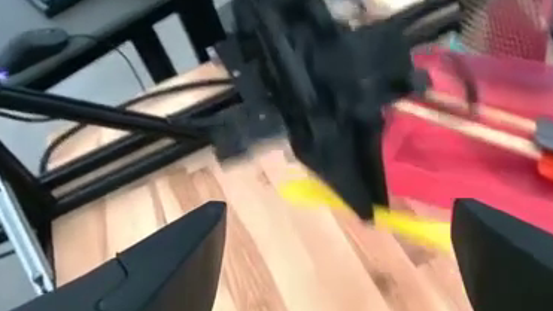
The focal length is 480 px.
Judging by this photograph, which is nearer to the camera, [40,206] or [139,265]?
[139,265]

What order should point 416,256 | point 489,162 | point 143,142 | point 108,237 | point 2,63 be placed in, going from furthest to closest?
point 2,63
point 143,142
point 108,237
point 489,162
point 416,256

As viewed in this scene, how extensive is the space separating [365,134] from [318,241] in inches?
8.93

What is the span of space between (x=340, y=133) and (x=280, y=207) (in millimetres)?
257

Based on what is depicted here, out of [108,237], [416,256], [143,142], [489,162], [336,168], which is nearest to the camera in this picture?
[336,168]

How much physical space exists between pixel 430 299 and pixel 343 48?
0.274 meters

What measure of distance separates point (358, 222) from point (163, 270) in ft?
1.549

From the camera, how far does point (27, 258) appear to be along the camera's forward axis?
22.33 inches

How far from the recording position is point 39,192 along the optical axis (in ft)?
2.034

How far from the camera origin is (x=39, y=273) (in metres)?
0.570

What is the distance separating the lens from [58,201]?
64.6 centimetres

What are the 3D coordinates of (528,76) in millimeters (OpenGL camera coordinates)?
(289, 91, -537)

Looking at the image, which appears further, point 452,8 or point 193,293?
point 452,8

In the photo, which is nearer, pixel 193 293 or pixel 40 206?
pixel 193 293

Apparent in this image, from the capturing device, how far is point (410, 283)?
1.540ft

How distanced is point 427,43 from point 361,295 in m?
0.390

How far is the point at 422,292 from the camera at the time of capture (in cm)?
46.1

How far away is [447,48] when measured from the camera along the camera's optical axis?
660 mm

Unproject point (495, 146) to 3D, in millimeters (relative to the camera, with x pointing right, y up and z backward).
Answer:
(252, 10, -545)

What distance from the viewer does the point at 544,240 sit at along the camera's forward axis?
0.080m

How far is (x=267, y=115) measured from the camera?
30.6 cm

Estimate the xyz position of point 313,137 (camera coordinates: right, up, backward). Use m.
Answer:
(0.026, 0.012, -0.326)

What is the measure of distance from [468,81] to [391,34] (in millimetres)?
311
